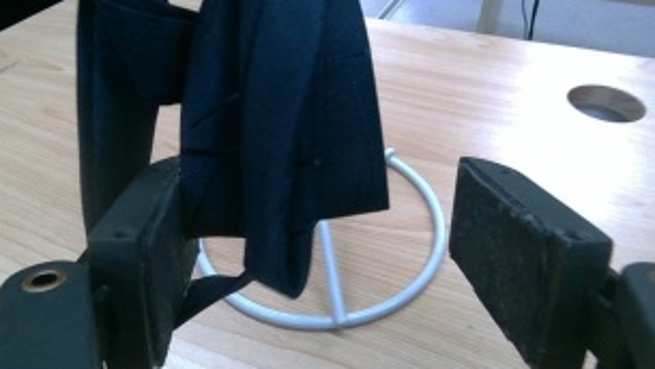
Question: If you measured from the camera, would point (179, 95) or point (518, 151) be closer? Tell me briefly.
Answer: The nearer one is point (179, 95).

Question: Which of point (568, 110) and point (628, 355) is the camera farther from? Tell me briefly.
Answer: Looks like point (568, 110).

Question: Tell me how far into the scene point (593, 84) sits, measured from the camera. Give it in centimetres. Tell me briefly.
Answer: The depth is 36.6 cm.

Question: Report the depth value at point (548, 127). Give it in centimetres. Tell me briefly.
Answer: That's 32.6 cm.

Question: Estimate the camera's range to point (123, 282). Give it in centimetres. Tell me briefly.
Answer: I'd say 6.6 cm.

